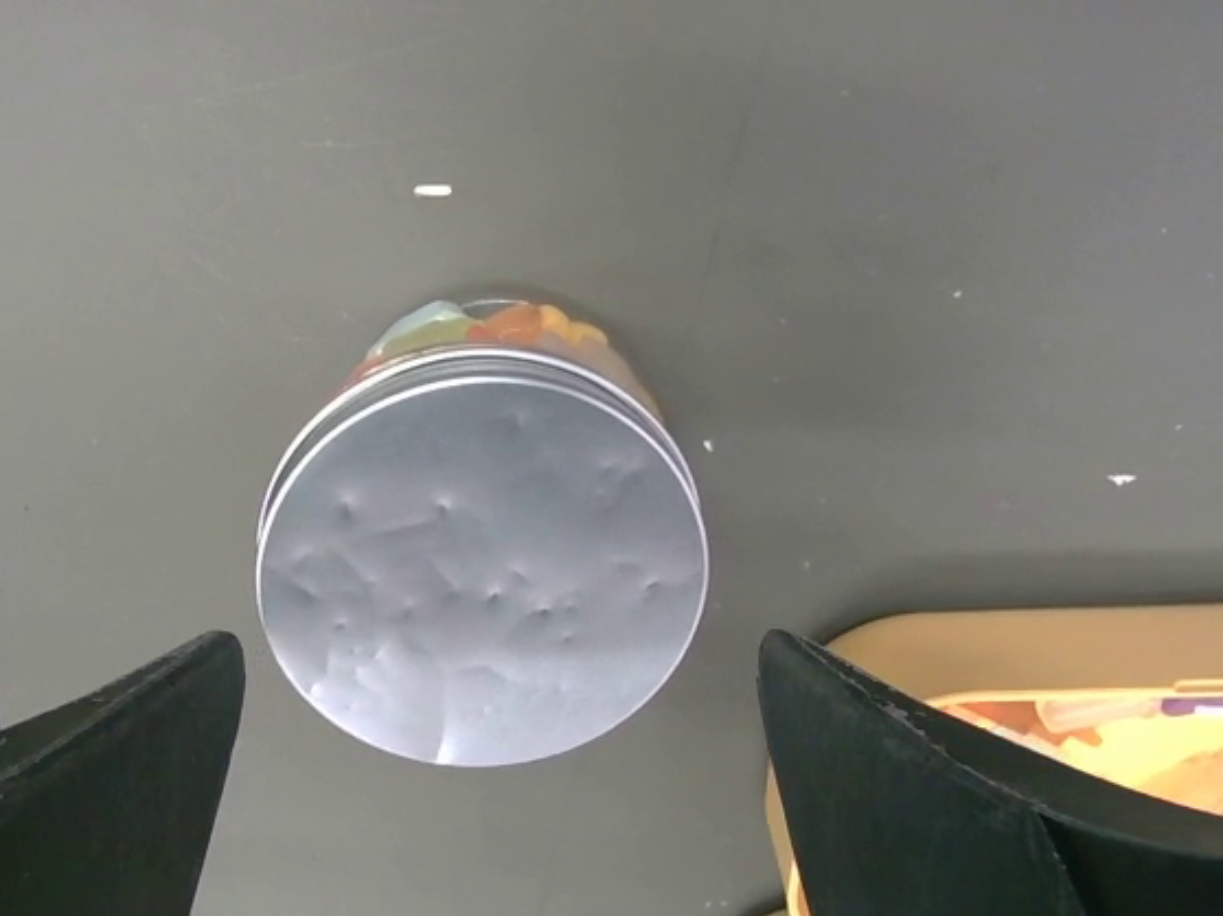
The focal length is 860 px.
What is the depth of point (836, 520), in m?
0.224
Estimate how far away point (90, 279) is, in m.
0.201
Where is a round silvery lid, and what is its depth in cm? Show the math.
Pixel: (485, 548)
Edges: (259, 572), (706, 565)
Size in the image = √((706 - 259)² + (572 - 565)²) = 447 px
True size ≈ 8.2 cm
Distance = focal length × true size / size in the image = 860 × 8.2 / 447 = 15.8 cm
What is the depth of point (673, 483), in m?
0.150
